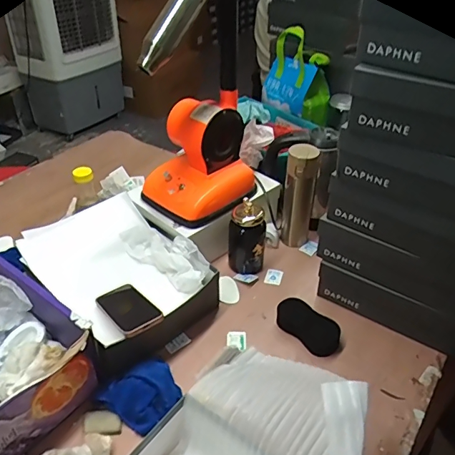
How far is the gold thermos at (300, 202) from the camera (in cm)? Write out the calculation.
Edge pixels: (305, 143), (293, 247)
Real span across the view: about 23.7 cm
Span in pixels = sqrt((305 - 293)^2 + (247 - 143)^2) = 105 px
Focal length: about 450 px
Depth = focal length * real span / span in pixels = 450 * 23.7 / 105 = 101.6 cm
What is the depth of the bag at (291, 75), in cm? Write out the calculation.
Edge pixels: (297, 25), (297, 116)
Real span across the view: about 25.8 cm
Span in pixels = 116 - 25 = 91 px
Depth = focal length * real span / span in pixels = 450 * 25.8 / 91 = 127.6 cm
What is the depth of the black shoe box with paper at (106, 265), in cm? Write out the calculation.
Edge pixels: (83, 209), (170, 341)
Real span across the view: about 30.9 cm
Span in pixels = sqrt((170 - 83)^2 + (341 - 209)^2) = 158 px
Depth = focal length * real span / span in pixels = 450 * 30.9 / 158 = 88.0 cm
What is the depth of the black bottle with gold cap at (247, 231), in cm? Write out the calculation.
Edge pixels: (247, 198), (245, 274)
Real span across the view: about 16.3 cm
Span in pixels = sqrt((247 - 245)^2 + (274 - 198)^2) = 76 px
Depth = focal length * real span / span in pixels = 450 * 16.3 / 76 = 96.5 cm
